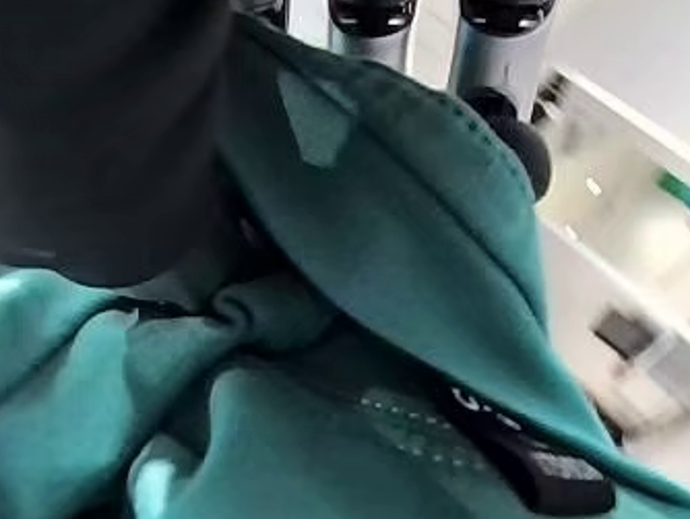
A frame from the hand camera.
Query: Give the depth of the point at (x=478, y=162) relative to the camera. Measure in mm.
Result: Depth: 106 mm.
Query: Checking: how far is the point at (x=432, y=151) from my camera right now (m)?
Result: Approximately 0.105 m.
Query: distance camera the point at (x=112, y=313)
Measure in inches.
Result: Somewhere near 3.7 in.
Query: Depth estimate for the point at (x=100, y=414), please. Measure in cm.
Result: About 8.3 cm.
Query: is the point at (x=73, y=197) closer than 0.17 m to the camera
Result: yes
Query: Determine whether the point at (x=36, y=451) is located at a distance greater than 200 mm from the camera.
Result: no
